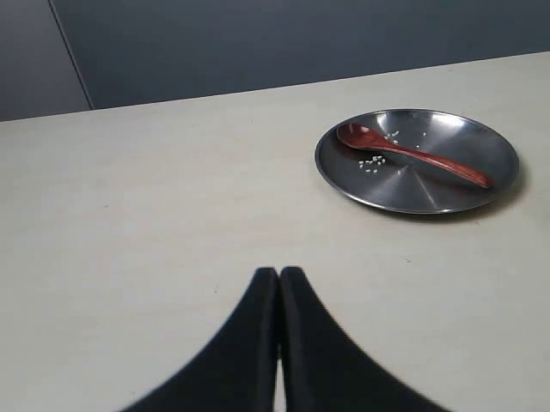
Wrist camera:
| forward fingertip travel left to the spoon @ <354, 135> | 39 cm |
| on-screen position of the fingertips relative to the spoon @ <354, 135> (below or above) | below |
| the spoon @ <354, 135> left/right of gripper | right |
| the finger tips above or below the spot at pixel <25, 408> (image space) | above |
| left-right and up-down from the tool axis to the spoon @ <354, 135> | right 9 cm, then down 5 cm |
